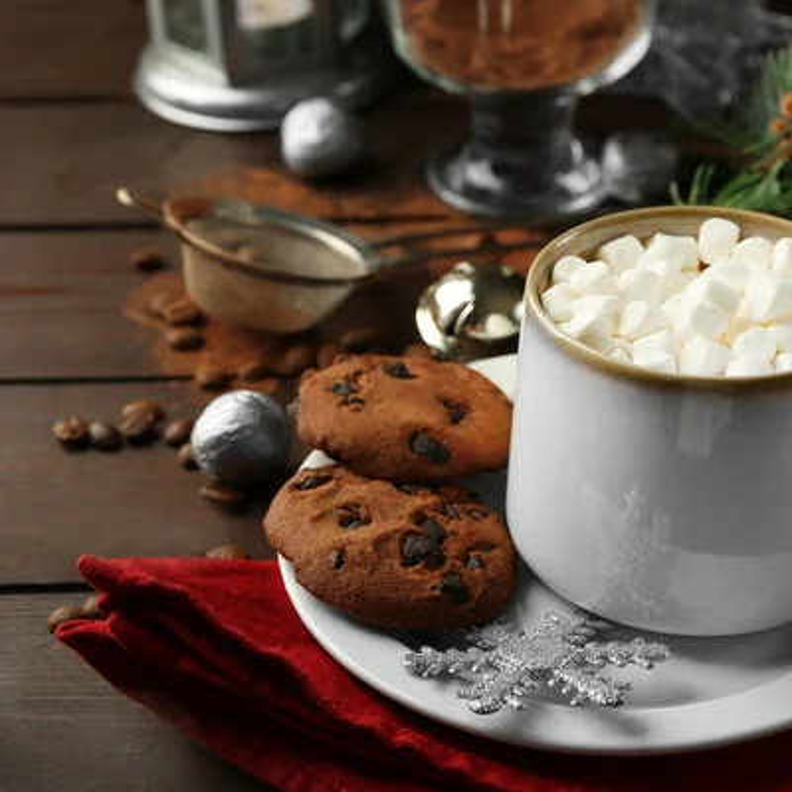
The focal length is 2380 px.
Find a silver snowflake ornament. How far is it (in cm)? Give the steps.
Position in the image: (539, 662)
Edge pixels: (404, 668), (668, 656)
Span in pixels = √((668 − 404)² + (668 − 656)²) = 264 px
True span ≈ 6.2 cm
Distance = focal length × true span ÷ span in pixels = 2380 × 6.2 ÷ 264 = 55.9 cm
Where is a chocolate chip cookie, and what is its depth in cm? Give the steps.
Position in the image: (395, 549)
Edge pixels: (268, 513), (513, 583)
Span in pixels = √((513 − 268)² + (583 − 513)²) = 255 px
True span ≈ 6.3 cm
Distance = focal length × true span ÷ span in pixels = 2380 × 6.3 ÷ 255 = 58.8 cm
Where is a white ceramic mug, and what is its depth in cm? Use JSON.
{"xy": [717, 458], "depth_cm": 55.4}
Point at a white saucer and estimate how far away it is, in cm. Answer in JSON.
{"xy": [695, 666], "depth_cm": 57.5}
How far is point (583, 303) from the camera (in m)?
0.579
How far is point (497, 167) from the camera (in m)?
0.854
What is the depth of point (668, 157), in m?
0.827
